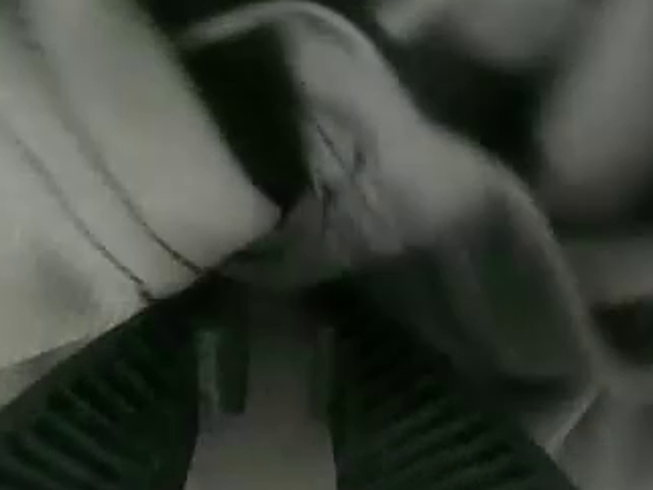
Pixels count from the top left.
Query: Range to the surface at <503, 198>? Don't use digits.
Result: Eleven centimetres.
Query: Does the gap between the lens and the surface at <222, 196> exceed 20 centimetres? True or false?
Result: False.
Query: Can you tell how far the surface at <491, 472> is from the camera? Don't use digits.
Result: Nine centimetres.
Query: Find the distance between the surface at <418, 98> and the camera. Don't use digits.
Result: Eleven centimetres.
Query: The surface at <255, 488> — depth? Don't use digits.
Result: Fourteen centimetres.
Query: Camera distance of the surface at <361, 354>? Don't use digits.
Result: Eleven centimetres.
